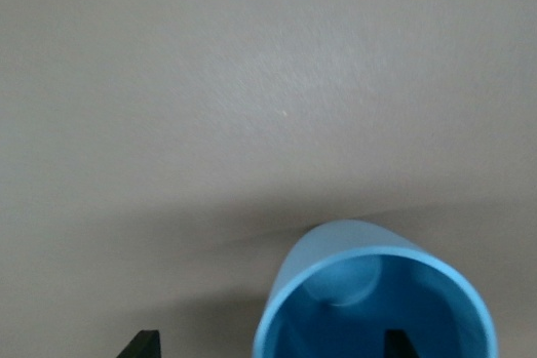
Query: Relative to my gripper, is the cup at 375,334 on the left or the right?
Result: From what I can see, right.
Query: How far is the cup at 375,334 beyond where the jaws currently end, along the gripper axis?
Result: Around 4.7 cm to go.
